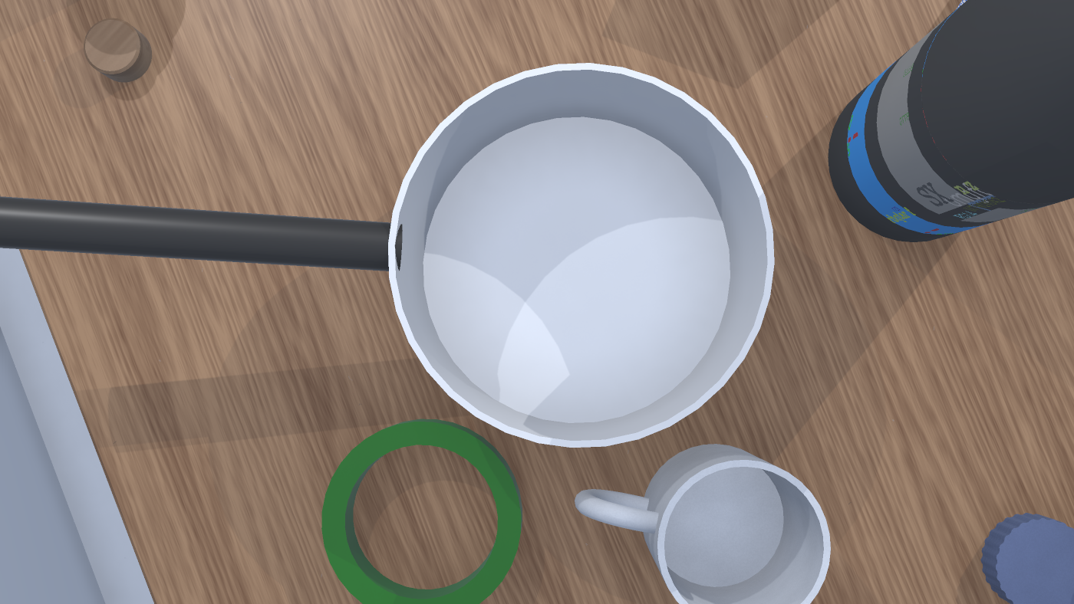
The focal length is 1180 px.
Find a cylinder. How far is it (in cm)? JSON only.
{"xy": [117, 50], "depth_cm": 60.0}
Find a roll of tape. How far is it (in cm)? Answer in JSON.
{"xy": [348, 485], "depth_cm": 58.4}
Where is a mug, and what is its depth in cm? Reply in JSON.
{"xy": [725, 528], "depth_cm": 60.1}
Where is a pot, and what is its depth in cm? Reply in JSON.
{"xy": [525, 252], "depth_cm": 60.9}
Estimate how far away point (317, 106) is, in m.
0.618
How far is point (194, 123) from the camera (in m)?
0.618
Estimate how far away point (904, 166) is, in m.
0.501
